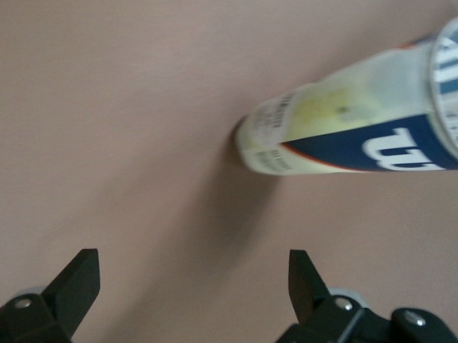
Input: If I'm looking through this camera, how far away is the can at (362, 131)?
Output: Around 19.6 cm.
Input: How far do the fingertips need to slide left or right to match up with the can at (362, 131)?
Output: 10.0 cm to the right.
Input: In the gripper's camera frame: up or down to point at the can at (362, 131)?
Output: Up.
